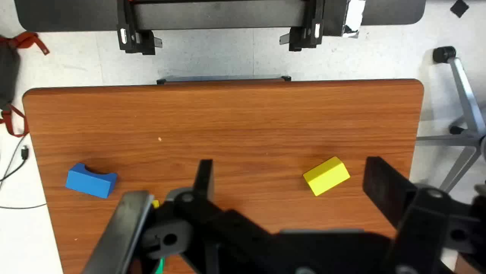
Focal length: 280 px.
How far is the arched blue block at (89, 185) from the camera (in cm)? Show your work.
True size ≈ 3.5 cm
Edges: (87, 194), (94, 171)
Apparent size = √((94 − 87)² + (194 − 171)²) = 24 px
Distance = focal length × true size ÷ apparent size = 280 × 3.5 ÷ 24 = 40.8 cm
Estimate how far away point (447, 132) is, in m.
1.27
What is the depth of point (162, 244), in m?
0.11
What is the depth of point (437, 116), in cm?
123.9
